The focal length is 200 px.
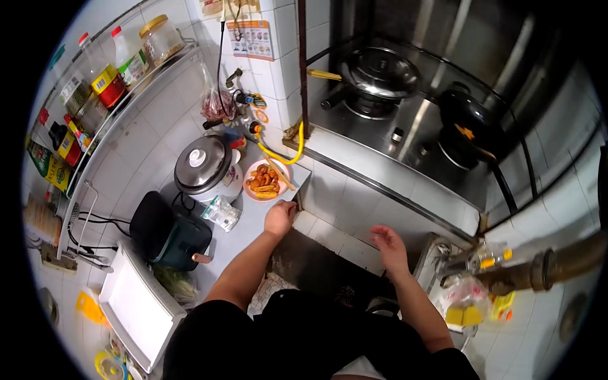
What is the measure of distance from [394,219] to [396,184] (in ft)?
0.826

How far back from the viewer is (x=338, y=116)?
2.784 feet

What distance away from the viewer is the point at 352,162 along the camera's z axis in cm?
71.9

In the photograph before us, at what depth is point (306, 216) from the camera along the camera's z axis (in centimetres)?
142.8

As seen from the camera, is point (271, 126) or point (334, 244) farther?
point (334, 244)

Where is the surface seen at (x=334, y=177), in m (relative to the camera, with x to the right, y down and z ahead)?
(0.072, -0.053, 0.823)

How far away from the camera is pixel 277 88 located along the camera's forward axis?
21.48 inches

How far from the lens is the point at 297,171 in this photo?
2.829ft

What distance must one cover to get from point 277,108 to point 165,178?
0.530 metres

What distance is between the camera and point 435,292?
1.957ft

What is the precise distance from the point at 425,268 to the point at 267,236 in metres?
0.631

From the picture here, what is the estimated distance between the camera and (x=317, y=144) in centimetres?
74.4

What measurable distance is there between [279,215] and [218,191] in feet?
1.026

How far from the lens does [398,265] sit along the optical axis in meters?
0.371

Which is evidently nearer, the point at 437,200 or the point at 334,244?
the point at 437,200

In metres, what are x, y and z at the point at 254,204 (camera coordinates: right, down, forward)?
(-0.261, 0.059, 0.780)

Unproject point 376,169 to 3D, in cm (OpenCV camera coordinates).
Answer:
(22.1, -7.5, 70.4)

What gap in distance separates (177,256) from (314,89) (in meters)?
0.870

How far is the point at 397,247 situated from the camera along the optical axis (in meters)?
0.389

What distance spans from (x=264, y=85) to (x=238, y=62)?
5.05 inches

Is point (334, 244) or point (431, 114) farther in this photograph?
point (334, 244)
